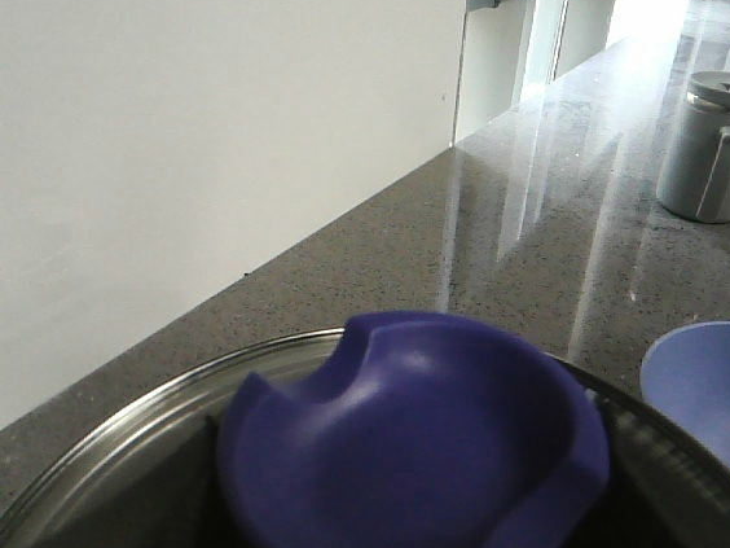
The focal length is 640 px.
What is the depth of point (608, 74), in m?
1.035
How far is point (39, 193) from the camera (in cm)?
30.9
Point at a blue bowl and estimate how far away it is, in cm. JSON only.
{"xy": [427, 469], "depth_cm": 10.2}
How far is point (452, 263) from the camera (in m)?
0.511
